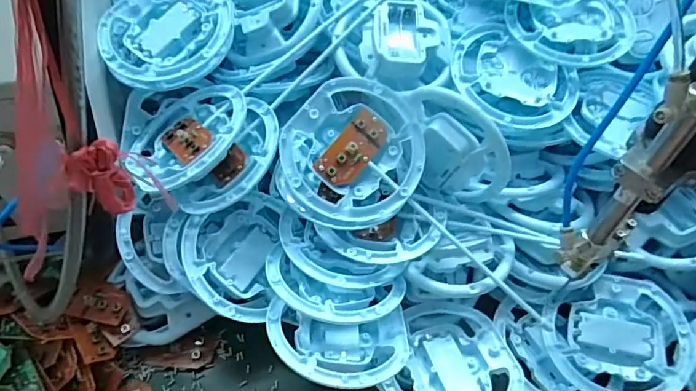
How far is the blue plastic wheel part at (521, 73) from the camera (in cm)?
39.2
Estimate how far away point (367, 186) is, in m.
0.35
